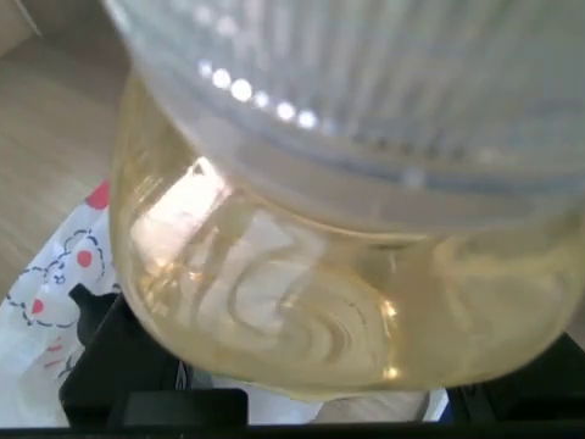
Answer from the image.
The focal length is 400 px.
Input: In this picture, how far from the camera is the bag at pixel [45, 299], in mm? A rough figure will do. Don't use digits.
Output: two hundred thirty-three millimetres
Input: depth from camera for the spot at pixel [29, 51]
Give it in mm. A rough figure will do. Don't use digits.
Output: five hundred seventy-five millimetres
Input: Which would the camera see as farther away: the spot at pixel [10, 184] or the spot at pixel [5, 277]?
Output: the spot at pixel [10, 184]
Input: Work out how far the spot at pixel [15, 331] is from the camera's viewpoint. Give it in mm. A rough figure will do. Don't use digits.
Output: two hundred nineteen millimetres
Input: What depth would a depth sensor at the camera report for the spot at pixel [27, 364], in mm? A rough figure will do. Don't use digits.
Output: two hundred thirty millimetres
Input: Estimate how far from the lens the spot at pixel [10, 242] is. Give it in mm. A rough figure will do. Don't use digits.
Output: three hundred eighty-one millimetres
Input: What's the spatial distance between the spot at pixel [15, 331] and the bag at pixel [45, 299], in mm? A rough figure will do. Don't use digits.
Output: twenty-three millimetres
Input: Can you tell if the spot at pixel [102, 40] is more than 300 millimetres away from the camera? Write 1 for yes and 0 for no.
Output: 1
